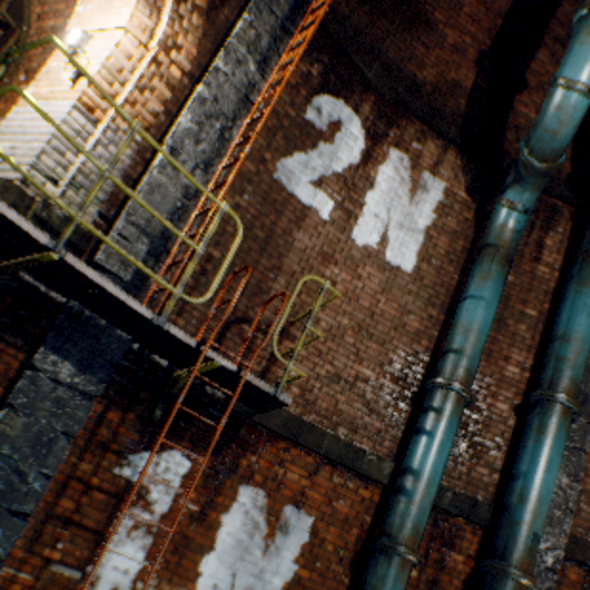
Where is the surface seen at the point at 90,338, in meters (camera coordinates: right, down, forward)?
(-1.89, 0.45, 5.92)

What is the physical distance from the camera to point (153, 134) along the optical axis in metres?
6.89

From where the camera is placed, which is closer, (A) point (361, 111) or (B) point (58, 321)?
(B) point (58, 321)

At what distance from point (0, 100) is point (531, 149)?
6.74m

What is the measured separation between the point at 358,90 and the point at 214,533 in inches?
237

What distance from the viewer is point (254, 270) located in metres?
7.30

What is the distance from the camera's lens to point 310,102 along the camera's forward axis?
8270 millimetres

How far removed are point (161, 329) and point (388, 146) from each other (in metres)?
4.61

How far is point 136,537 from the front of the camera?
19.4 ft

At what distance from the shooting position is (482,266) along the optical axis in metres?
7.83

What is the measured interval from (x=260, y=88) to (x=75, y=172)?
99.6 inches

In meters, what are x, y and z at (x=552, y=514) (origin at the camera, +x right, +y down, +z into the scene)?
(3.06, 2.59, 6.68)

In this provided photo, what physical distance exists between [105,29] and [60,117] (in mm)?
1242

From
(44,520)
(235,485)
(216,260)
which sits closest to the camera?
(44,520)

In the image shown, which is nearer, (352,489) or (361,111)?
(352,489)

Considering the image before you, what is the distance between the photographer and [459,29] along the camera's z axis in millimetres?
9682

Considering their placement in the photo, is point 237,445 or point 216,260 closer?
point 237,445

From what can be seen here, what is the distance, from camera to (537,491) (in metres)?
6.43

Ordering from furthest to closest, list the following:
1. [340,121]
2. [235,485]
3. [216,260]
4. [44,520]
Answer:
[340,121], [216,260], [235,485], [44,520]

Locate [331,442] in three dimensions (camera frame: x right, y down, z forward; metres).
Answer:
(0.43, 1.72, 6.90)

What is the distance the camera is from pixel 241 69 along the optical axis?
24.6 ft

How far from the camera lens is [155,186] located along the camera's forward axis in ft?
21.6

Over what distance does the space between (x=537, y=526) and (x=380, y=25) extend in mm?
6995
